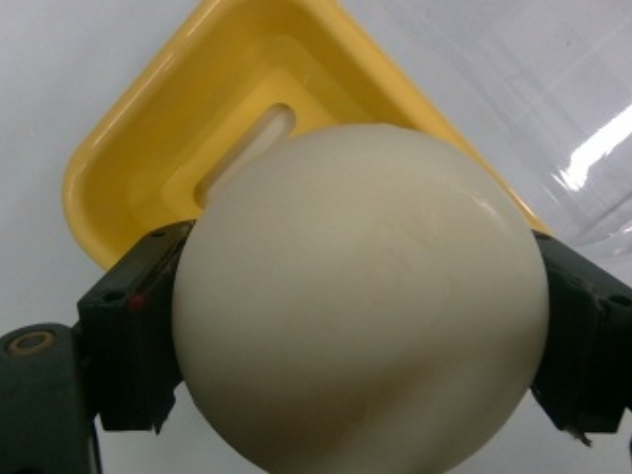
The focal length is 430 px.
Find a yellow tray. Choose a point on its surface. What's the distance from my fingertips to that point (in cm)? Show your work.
Where the fingertips would meet: at (340, 265), depth: about 11.4 cm
Yellow tray: at (131, 149), depth: about 11.9 cm
Ahead = object depth - fingertip depth = 11.9 - 11.4 = 0.5 cm
Right of the fingertips: about -5.8 cm
Down from the fingertips: about -3.2 cm
Total distance = sqrt(ahead^2 + right^2 + down^2) = sqrt(0.5^2 + (-5.8)^2 + (-3.2)^2) = 6.6 cm
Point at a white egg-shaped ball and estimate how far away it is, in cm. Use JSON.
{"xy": [360, 297], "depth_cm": 6.8}
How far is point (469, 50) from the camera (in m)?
0.134
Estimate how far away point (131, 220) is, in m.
0.130
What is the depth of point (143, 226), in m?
0.133
